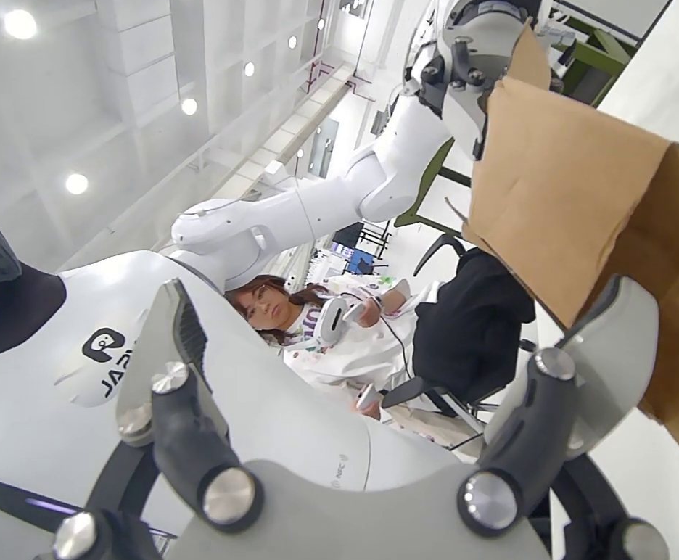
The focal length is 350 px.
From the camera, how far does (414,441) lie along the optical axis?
0.526 meters

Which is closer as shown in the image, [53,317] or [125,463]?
[125,463]

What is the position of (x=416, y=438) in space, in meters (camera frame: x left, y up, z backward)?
(-0.118, -0.240, -0.536)

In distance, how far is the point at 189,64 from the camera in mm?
4561

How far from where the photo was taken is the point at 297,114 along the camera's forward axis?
6274mm

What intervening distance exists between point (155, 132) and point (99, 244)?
1.600 metres

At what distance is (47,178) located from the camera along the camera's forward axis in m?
3.880

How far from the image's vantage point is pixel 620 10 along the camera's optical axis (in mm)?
902

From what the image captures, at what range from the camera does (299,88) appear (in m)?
6.275

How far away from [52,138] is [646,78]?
5073 mm

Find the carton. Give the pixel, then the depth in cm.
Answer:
[575, 196], 10.9 cm

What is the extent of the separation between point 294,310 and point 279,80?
19.756 feet

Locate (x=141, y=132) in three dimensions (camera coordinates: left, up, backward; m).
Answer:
(2.497, 1.884, -4.493)

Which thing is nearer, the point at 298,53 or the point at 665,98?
the point at 665,98

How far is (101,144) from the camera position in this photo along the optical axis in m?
4.187

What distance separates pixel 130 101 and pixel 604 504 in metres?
5.325

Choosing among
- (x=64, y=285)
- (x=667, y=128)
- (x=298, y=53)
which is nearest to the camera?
(x=667, y=128)

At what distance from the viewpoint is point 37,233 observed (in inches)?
159.06
